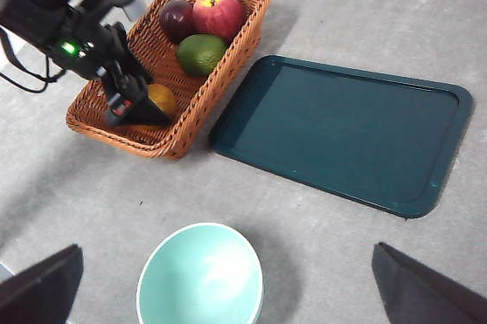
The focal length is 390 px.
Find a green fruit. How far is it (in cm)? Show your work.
Pixel: (199, 52)
Endpoints: (186, 72), (210, 35)
Apparent size = sqrt((210 - 186)**2 + (72 - 35)**2) = 44 px
Actual size ~ 5.9 cm
Distance from the camera = focal length * actual size / apparent size = 390 * 5.9 / 44 = 52.3 cm
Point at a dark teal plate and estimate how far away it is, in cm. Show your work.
Pixel: (371, 138)
Endpoints: (239, 87), (451, 158)
Apparent size = sqrt((451 - 239)**2 + (158 - 87)**2) = 224 px
Actual size ~ 26.6 cm
Distance from the camera = focal length * actual size / apparent size = 390 * 26.6 / 224 = 46.3 cm
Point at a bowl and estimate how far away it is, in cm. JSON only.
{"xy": [199, 288], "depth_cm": 40.6}
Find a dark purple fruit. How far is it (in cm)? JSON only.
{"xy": [177, 14], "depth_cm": 55.8}
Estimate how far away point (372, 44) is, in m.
0.500
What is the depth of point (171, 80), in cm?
57.6
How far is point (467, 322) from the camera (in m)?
0.080
